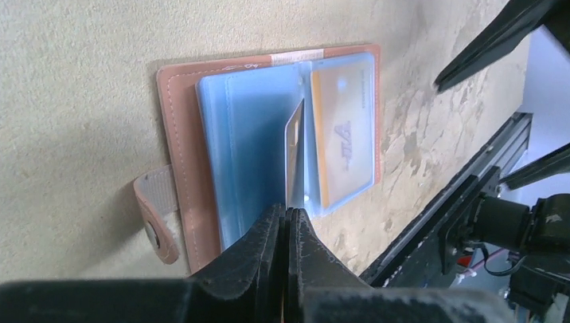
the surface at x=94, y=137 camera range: 13 centimetres.
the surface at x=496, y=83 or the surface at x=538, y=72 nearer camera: The surface at x=496, y=83.
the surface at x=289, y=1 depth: 18 centimetres.
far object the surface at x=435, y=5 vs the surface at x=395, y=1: The surface at x=435, y=5.
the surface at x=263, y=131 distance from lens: 16 centimetres.
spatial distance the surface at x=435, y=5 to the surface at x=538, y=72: 42 centimetres.
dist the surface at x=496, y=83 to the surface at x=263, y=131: 43 centimetres.
